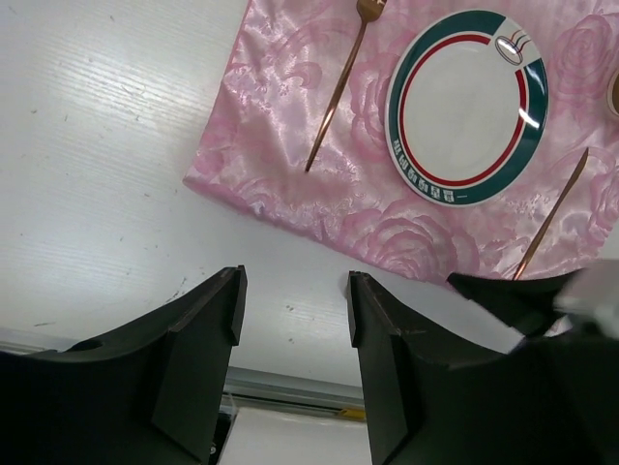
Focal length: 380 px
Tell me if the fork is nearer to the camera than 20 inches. yes
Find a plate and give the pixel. (466, 108)
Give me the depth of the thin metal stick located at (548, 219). Maybe 19.1 inches.
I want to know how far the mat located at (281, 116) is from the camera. It's about 14.3 inches away.
